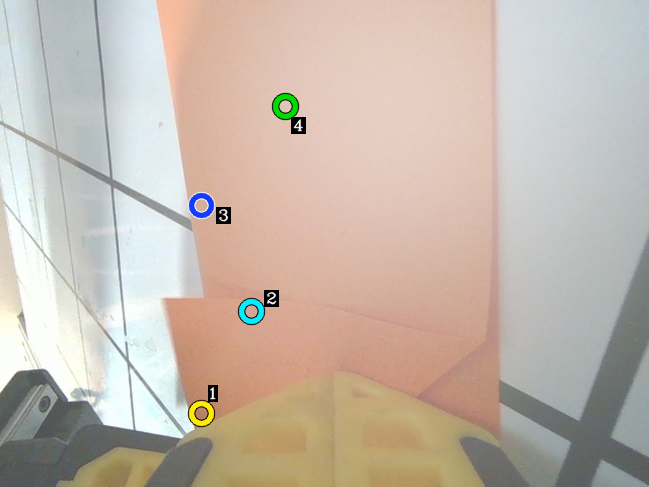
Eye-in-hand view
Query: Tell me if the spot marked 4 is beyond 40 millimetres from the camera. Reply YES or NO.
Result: YES
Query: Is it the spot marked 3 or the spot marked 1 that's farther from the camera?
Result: spot marked 1
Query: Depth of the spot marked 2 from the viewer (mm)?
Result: 112
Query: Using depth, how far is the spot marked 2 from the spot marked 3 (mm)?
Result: 37
